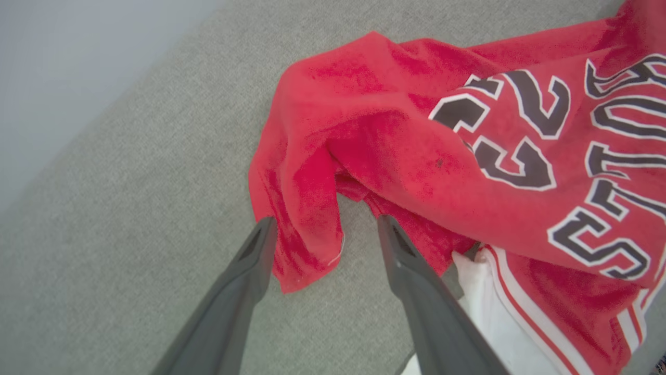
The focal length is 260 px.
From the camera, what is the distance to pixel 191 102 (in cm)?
20.7

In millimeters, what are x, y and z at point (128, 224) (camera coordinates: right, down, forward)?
(-153, 34, 186)

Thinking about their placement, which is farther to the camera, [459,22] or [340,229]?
[459,22]

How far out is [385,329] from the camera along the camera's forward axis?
165 mm

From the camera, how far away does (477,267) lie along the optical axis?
15.5 cm

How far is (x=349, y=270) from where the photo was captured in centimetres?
17.1

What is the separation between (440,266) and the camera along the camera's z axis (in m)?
0.167

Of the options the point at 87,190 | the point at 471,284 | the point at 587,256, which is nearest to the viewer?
the point at 587,256

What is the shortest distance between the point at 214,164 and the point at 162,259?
77 mm

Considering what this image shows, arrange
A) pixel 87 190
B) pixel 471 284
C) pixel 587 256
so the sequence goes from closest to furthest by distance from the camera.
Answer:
pixel 587 256 < pixel 471 284 < pixel 87 190

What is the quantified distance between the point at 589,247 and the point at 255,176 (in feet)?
0.629

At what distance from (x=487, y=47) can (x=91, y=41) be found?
0.401m

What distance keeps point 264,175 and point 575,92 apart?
0.214 metres

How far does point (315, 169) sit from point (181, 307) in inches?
5.29

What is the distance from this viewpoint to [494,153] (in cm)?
15.3

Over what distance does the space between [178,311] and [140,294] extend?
32 mm

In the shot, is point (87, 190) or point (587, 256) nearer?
point (587, 256)

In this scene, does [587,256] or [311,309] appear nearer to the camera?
[587,256]

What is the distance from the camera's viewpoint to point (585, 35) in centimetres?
19.2

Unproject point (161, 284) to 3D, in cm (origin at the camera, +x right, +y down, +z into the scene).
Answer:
(-12.0, 7.3, 17.4)

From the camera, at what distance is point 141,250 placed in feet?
0.591

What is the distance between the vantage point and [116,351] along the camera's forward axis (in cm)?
16.6

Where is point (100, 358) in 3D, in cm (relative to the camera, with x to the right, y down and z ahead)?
(-16.3, 12.6, 16.6)
